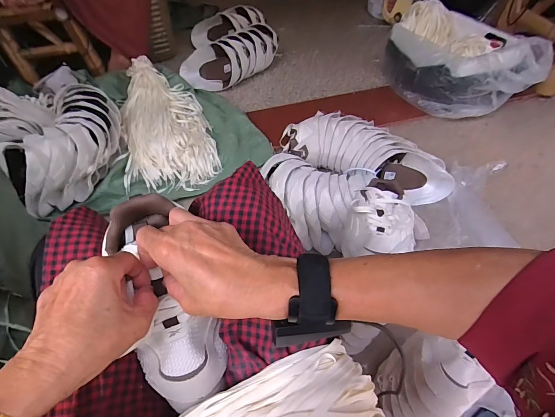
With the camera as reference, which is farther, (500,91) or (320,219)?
(500,91)

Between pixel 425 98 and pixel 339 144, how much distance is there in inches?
15.31

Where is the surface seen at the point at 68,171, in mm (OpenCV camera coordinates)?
(-532, -91, 813)

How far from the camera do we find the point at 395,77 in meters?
1.152

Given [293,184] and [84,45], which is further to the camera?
[84,45]

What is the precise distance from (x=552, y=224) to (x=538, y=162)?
18.5 centimetres

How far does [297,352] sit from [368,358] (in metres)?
0.432

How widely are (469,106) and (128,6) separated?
1.105 meters

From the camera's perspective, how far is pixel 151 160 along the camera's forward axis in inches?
37.01

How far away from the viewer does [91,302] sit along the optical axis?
24.1cm

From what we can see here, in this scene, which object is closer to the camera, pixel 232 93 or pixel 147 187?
pixel 147 187

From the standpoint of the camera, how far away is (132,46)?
3.799ft

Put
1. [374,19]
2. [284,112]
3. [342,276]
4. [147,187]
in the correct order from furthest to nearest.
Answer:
[374,19]
[284,112]
[147,187]
[342,276]

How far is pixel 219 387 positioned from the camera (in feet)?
1.094

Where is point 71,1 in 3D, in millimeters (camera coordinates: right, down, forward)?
(-666, -662, 1072)

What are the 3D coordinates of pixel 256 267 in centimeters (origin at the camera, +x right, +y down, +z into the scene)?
(-1.7, 4.8, 25.7)

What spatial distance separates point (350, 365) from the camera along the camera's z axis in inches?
13.13

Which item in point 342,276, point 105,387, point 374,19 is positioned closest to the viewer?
point 342,276

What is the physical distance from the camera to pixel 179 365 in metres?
0.308

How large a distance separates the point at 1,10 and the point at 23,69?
19.7 cm

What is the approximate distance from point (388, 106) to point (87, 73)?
1073 mm

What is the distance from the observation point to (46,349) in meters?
0.216

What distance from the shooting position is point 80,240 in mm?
352
